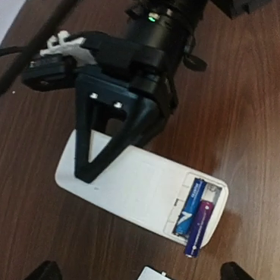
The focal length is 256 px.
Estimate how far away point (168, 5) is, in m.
0.186
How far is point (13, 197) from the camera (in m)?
0.404
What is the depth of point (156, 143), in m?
0.347
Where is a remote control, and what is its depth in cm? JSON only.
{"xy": [129, 182], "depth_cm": 18.8}
